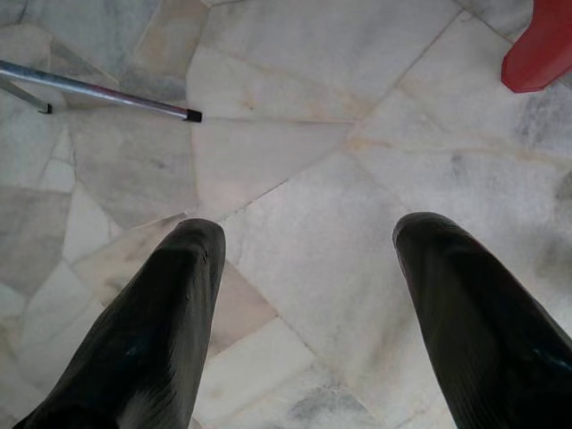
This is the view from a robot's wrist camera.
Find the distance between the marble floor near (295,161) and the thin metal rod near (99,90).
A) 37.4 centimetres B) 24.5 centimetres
A
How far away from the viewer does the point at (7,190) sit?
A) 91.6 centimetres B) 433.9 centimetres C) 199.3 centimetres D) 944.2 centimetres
A
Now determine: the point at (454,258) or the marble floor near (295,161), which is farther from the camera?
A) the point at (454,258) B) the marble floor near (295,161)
B
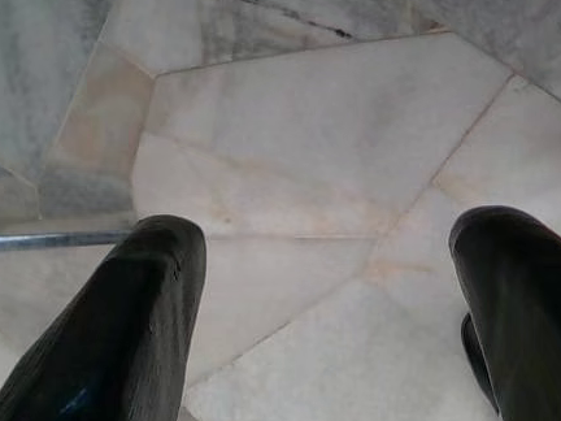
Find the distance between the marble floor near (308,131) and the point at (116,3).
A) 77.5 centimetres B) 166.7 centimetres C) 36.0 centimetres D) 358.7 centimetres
C
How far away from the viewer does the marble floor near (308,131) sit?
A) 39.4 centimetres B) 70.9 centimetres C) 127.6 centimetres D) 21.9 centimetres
B
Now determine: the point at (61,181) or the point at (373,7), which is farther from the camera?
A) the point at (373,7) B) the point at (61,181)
B
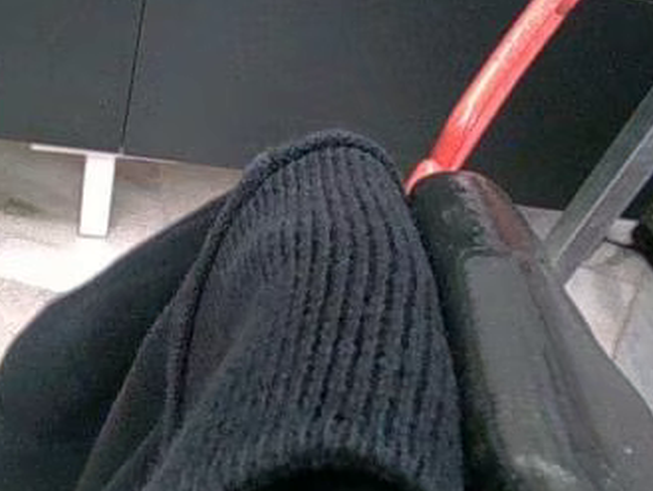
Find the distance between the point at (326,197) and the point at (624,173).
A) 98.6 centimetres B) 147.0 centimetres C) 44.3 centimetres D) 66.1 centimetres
C
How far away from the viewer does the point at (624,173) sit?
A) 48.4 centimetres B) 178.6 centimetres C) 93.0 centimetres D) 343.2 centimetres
A
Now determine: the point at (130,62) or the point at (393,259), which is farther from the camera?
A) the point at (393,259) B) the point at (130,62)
B
